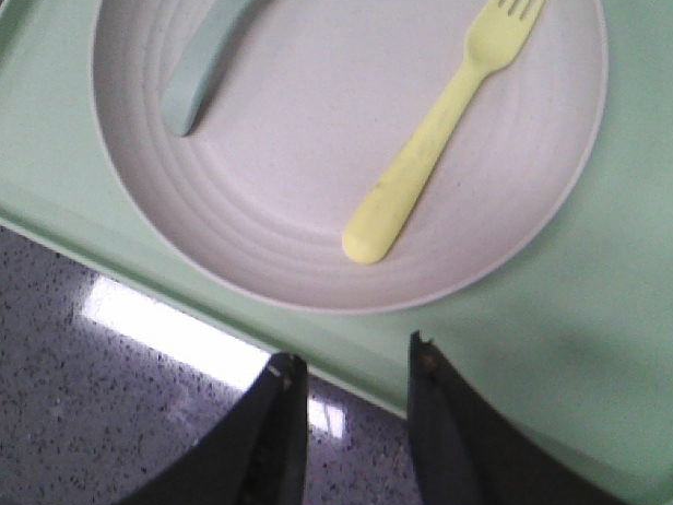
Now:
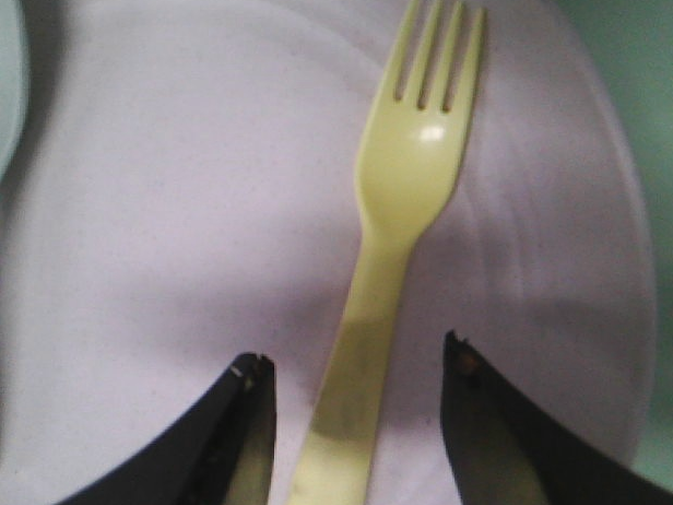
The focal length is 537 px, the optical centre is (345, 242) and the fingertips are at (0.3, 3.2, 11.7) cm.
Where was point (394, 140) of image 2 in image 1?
[491, 24]
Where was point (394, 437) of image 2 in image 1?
[437, 187]
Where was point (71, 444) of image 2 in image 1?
[249, 133]
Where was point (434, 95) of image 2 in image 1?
[517, 10]
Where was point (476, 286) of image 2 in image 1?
[509, 117]
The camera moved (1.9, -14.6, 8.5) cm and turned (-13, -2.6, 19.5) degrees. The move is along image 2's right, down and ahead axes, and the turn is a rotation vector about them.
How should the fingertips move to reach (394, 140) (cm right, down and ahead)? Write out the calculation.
Match in image 1: (491, 24)
Lens distortion: small
Without the rotation = (491, 24) rotated by (13, 2.6, -19.5) degrees = (423, -186)
Shift in y = -186 - 140 = -326 px
Pixels from centre = -186 - 242 = -428 px
Depth = (focal length × move down - pixels from centre × move ahead) / shift = (537 × (-14.6) - (-428) × 8.5) / (-326) = (-7840.2 - (-3638)) / (-326) = -4202.2 / (-326) = 12.9 cm
Right of the camera = (x - centre x) × depth / focal length = (394 - 345) × 12.9 / 537 = 1.2 cm
Down from the camera = (y - centre y) × depth / focal length = (140 - 242) × 12.9 / 537 = -2.5 cm
From the fingertips = (right, down, depth) - fingertips = (1.2, -2.5, 12.9) - (0.3, 3.2, 11.7) = (0.9, -5.7, 1.2) cm
Would closing now pinch that exact spot? no
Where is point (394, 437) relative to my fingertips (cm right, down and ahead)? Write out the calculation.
Match in image 1: (437, 187)
Lens distortion: small
Without the rotation = (437, 187) rotated by (13, 2.6, -19.5) degrees = (421, 26)
Shift in y = 26 - 437 = -411 px
Pixels from centre = 26 - 242 = -216 px
Depth = (focal length × move down - pixels from centre × move ahead) / shift = (537 × (-14.6) - (-216) × 8.5) / (-411) = (-7840.2 - (-1836)) / (-411) = -6004.2 / (-411) = 14.6 cm
Right of the camera = (x - centre x) × depth / focal length = (394 - 345) × 14.6 / 537 = 1.3 cm
Down from the camera = (y - centre y) × depth / focal length = (437 - 242) × 14.6 / 537 = 5.3 cm
From the fingertips = (right, down, depth) - fingertips = (1.3, 5.3, 14.6) - (0.3, 3.2, 11.7) = (1.0, 2.1, 2.9) cm
Would closing now pinch that exact spot? no
